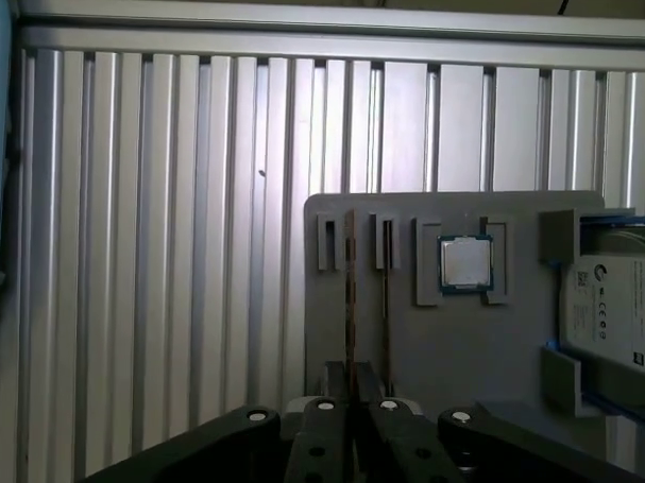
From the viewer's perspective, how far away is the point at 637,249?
0.215 metres

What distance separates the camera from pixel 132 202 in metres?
0.286

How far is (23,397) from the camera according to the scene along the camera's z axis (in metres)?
0.285

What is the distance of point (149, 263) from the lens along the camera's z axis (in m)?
0.286

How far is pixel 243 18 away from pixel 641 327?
0.300 metres

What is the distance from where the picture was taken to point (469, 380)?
11.16 inches

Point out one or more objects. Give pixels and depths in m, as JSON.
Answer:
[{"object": "CPU chip", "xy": [465, 263], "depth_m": 0.272}]

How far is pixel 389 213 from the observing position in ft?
0.857

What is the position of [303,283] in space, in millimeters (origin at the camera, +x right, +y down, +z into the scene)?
(-13, 29, 287)

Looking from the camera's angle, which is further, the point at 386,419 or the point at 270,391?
the point at 270,391

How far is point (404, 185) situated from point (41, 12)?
27.2 centimetres

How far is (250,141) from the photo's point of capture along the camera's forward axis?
288 mm

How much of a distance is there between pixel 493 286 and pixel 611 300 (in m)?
0.064

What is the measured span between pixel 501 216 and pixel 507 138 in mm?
58

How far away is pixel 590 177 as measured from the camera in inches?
11.55

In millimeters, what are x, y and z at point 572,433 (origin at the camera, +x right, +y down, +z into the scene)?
(172, 132, 287)

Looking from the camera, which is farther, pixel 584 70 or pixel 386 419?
pixel 584 70
